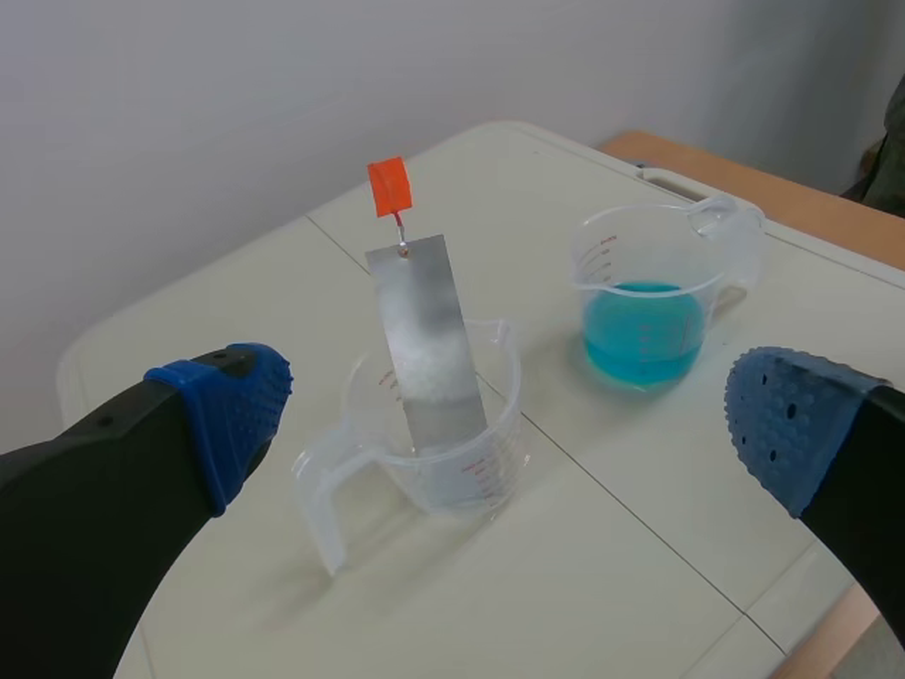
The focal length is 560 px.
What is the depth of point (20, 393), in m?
0.684
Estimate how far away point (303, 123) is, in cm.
71.3
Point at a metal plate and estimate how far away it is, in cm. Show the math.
Position in the image: (416, 289)
Edges: (391, 353), (465, 336)
Apparent size = sqrt((465 - 391)^2 + (353 - 336)^2) = 76 px
Actual size ≈ 4.3 cm
Depth = focal length * actual size / apparent size = 560 * 4.3 / 76 = 31.7 cm
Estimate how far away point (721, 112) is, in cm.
120.6
